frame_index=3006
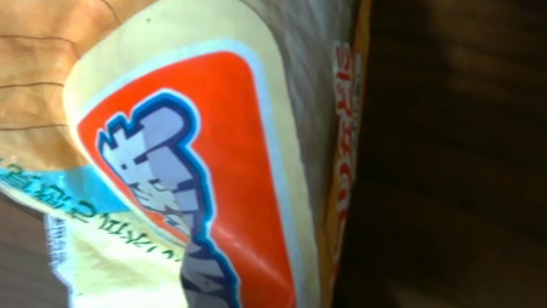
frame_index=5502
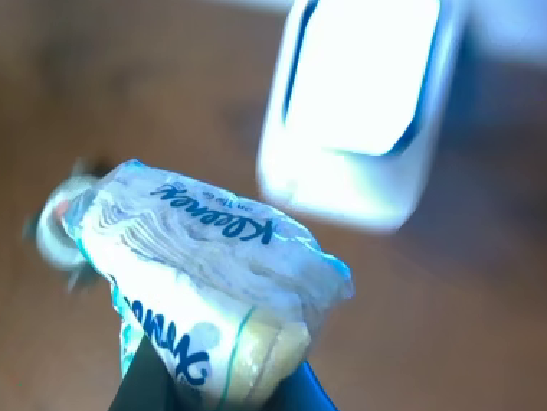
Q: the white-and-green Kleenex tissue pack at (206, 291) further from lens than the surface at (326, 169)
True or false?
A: false
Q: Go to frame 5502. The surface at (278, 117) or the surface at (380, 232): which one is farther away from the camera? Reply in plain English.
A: From the camera's viewpoint, the farther of the surface at (278, 117) and the surface at (380, 232) is the surface at (380, 232).
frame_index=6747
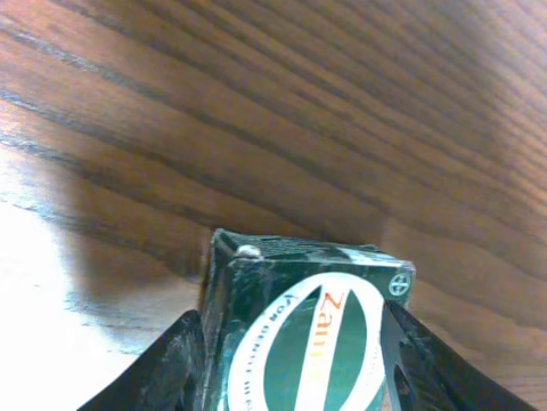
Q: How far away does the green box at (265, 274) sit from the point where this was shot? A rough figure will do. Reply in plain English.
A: The green box at (265, 274) is at a depth of 89mm.
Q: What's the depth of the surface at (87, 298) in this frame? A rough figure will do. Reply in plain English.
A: As far as I can tell, the surface at (87, 298) is 103mm from the camera.
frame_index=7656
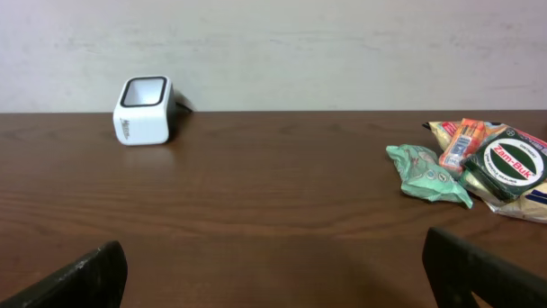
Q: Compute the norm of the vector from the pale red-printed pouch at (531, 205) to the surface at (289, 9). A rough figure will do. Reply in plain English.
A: The pale red-printed pouch at (531, 205) and the surface at (289, 9) are 443mm apart.
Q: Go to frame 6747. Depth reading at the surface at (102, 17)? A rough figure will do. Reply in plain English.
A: The surface at (102, 17) is at a depth of 94mm.
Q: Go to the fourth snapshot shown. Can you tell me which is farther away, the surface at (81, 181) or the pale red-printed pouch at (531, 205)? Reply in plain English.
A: Given the surface at (81, 181) and the pale red-printed pouch at (531, 205), the farther one from the lens is the surface at (81, 181).
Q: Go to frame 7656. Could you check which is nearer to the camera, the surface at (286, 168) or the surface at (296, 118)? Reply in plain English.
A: Of the surface at (286, 168) and the surface at (296, 118), the one in front from the camera's view is the surface at (286, 168).
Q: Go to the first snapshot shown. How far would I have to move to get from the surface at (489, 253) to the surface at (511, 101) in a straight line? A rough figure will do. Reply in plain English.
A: The distance from the surface at (489, 253) to the surface at (511, 101) is 40mm.
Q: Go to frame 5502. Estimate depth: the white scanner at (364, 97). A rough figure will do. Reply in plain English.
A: The white scanner at (364, 97) sits 256mm from the camera.
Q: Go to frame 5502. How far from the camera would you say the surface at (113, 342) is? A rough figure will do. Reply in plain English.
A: The distance between the lens and the surface at (113, 342) is 311mm.
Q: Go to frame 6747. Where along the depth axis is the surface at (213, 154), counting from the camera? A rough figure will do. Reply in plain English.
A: The estimated depth of the surface at (213, 154) from the camera is 111mm.
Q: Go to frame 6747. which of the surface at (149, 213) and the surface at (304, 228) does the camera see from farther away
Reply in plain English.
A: Looking at the surface at (149, 213) and the surface at (304, 228), the one further back is the surface at (304, 228).
